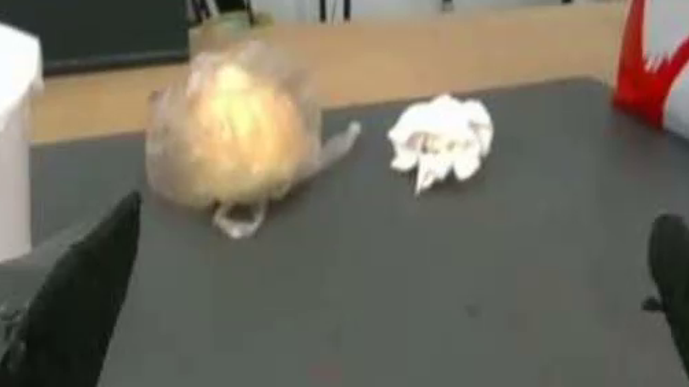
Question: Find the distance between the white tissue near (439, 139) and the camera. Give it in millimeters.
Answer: That's 404 millimeters.

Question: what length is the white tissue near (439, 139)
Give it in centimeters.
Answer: 6.2 centimeters, roughly.

